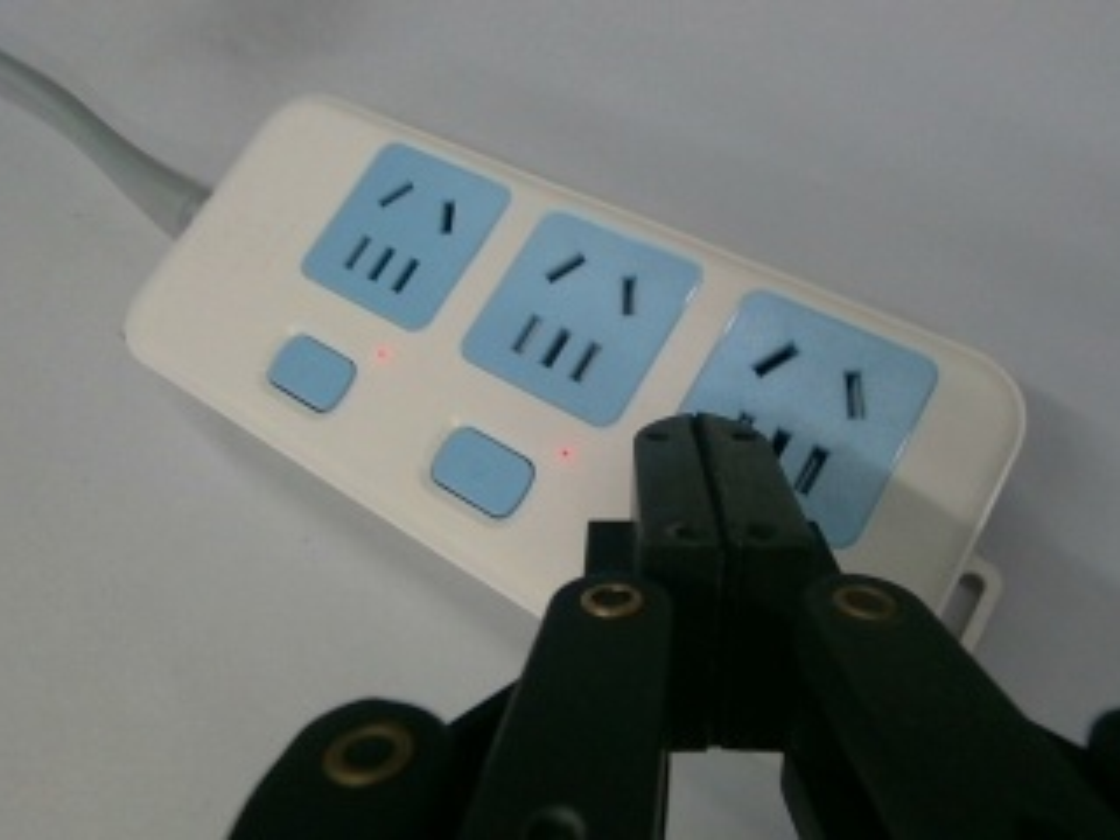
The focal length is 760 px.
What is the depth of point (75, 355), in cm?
19.6
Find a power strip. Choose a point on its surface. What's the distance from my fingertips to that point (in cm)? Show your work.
Where the fingertips would meet: pixel (675, 464), depth ≈ 11.2 cm
Power strip: pixel (428, 316), depth ≈ 14.1 cm
Ahead = object depth - fingertip depth = 14.1 - 11.2 = 2.9 cm
Right of the fingertips ≈ -4.3 cm
Down from the fingertips ≈ -2.6 cm
Total distance = √(ahead² + right² + down²) = √(2.9² + (-4.3)² + (-2.6)²) = 5.8 cm
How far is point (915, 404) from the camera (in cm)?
11.8
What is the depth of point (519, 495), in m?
0.126
